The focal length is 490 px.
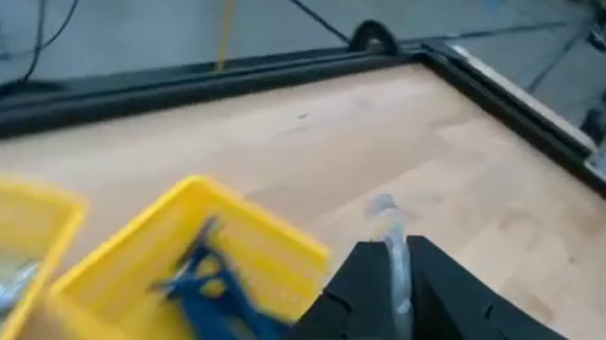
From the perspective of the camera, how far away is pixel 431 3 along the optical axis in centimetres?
413.8

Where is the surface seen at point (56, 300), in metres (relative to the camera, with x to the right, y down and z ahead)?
(-0.103, 0.055, 0.215)

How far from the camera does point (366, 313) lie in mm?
69

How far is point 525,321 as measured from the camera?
6.5 cm

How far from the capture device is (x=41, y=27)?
198.3 cm

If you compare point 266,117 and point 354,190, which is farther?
point 266,117

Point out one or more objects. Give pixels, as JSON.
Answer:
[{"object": "bag", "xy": [392, 241]}]

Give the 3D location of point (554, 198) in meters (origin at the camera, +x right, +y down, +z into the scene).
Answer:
(0.298, 0.034, 0.548)

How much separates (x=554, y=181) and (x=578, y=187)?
4.2 cm

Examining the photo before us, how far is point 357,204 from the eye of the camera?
0.421 meters

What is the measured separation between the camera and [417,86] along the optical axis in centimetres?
65.4

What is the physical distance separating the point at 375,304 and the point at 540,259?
1.443 feet

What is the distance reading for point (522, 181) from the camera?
0.551 meters

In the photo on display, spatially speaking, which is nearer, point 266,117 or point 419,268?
point 419,268

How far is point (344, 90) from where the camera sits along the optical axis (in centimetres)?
57.3

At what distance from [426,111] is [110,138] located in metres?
0.379

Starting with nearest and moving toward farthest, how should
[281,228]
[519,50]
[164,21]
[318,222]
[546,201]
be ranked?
1. [281,228]
2. [318,222]
3. [546,201]
4. [164,21]
5. [519,50]

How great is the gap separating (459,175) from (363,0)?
331.3 centimetres
